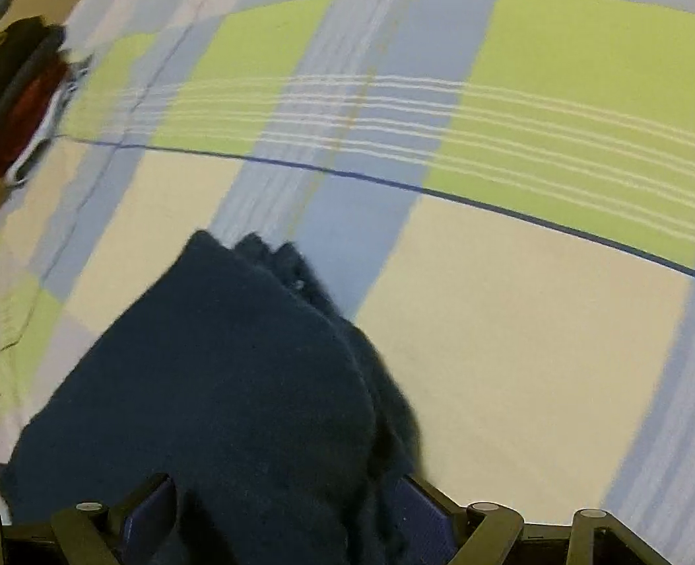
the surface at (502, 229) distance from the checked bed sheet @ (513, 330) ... 6 cm
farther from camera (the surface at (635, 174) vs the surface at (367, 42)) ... the surface at (367, 42)
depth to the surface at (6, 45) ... 57 cm
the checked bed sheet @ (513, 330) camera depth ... 23 cm
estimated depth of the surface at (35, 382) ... 44 cm
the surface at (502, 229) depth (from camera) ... 26 cm
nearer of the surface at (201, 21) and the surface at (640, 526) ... the surface at (640, 526)
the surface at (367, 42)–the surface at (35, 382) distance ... 46 cm
